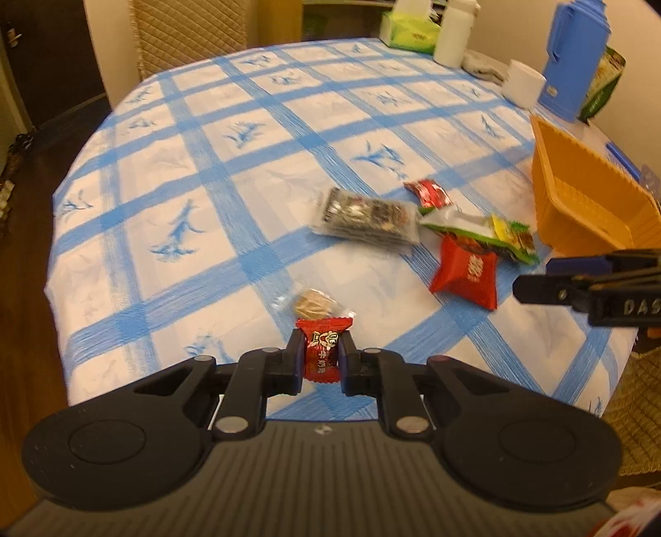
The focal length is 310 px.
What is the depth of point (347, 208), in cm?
24.1
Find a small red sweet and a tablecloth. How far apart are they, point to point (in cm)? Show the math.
Small red sweet: pixel (324, 351), depth ≈ 13.7 cm
Tablecloth: pixel (231, 174), depth ≈ 28.7 cm
Gap in the image plane ≈ 15.7 cm
Depth gap = 28.7 - 13.7 = 15.0 cm
Distance = sqrt(gap in the image plane^2 + depth gap^2) = sqrt(15.7^2 + 15.0^2) = 21.7 cm
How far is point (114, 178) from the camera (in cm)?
28.2
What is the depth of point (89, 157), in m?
0.30
